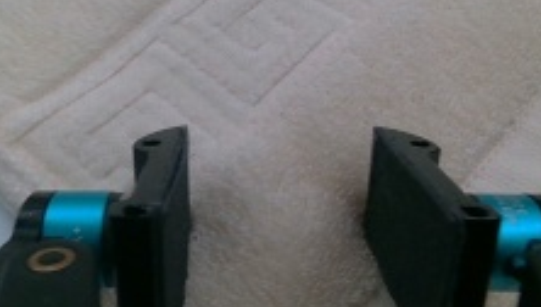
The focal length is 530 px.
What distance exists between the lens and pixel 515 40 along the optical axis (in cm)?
13.3

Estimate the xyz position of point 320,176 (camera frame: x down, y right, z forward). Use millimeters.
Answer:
(4, 9, 104)

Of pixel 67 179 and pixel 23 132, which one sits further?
pixel 23 132

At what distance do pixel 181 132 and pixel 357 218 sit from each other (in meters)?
0.036

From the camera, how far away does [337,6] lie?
0.464 feet

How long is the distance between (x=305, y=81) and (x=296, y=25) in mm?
27

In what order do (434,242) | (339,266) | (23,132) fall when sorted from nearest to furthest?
1. (434,242)
2. (339,266)
3. (23,132)

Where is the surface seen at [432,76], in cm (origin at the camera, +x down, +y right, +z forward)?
(-1.8, 3.7, 12.4)

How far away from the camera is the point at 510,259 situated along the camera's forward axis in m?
0.079

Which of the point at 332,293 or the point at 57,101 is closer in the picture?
the point at 332,293

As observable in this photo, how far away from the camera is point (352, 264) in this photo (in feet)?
0.315

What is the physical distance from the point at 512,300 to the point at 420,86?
50 mm

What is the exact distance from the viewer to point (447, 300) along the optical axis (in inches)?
2.88

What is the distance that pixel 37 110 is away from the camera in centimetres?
12.8

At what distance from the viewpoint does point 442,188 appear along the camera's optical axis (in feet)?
0.258

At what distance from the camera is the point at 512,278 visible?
8.0 cm

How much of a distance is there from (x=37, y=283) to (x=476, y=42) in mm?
113

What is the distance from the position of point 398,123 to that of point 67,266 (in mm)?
75

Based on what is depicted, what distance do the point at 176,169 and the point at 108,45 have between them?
0.069 meters

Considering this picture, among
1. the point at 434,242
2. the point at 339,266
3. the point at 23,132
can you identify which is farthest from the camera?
the point at 23,132

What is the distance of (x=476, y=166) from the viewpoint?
0.108m

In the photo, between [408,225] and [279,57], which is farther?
[279,57]

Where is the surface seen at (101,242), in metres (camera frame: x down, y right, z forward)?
(0.013, -0.025, 0.076)
